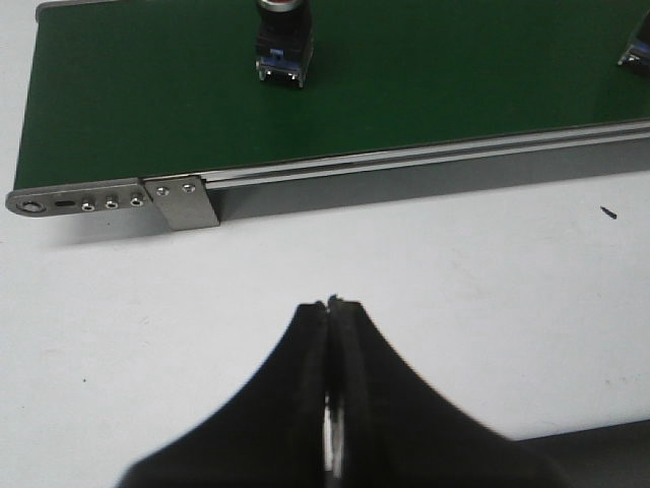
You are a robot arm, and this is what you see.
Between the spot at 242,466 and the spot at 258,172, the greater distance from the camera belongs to the spot at 258,172.
